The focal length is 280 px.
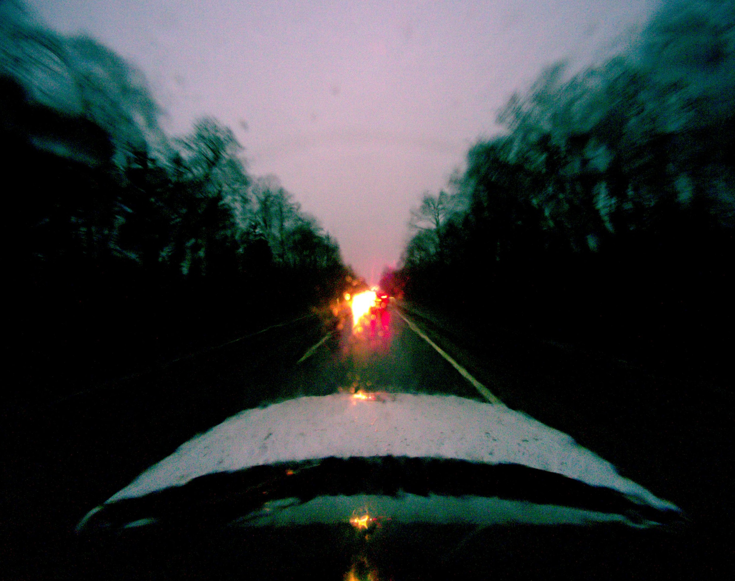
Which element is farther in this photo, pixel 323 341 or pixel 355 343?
pixel 323 341

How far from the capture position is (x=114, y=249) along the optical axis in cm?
1737

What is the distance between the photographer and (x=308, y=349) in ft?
23.6

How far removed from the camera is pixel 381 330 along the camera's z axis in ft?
79.3

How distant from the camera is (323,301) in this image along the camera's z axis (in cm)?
5469

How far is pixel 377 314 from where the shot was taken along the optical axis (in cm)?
2433

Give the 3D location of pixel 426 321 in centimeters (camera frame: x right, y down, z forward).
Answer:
(278, 167, 1418)

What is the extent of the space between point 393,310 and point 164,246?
54.9 ft

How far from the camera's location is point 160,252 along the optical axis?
17.1 metres

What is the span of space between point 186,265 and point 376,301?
48.9 feet

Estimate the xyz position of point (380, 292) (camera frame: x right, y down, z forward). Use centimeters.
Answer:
(71, 32, 2414)

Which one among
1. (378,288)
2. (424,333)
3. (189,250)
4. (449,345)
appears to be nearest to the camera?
(449,345)

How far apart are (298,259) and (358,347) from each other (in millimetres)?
42007

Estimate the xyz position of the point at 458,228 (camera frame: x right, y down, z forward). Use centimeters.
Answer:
(805, -560, 2585)

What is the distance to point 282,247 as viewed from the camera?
42.0 meters

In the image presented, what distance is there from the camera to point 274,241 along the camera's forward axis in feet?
136

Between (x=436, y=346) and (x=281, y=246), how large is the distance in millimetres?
38696

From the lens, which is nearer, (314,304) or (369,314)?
(369,314)

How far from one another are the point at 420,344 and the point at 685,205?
1430 centimetres

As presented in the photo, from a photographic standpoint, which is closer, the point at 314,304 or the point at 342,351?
the point at 342,351

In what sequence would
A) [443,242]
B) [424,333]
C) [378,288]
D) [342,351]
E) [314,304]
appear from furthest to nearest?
[314,304] → [443,242] → [378,288] → [424,333] → [342,351]

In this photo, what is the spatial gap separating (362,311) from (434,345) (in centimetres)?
1674

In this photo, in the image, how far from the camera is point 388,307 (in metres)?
24.2
